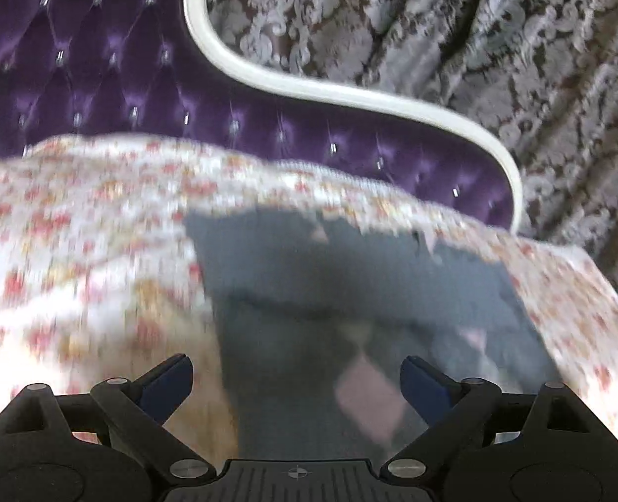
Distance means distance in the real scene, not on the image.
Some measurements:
Euclidean the spot at pixel 424,470–the spot at pixel 204,413: 194 mm
the spot at pixel 74,98 depth: 509 mm
the spot at pixel 553,106 behind the spot at pixel 204,413 (depth): 465 mm
the spot at pixel 450,161 camera distance: 701 mm
direct distance the spot at pixel 450,161–the spot at pixel 74,98: 727 mm
foreground pick, the spot at pixel 424,470 vs the spot at pixel 87,164: the spot at pixel 424,470
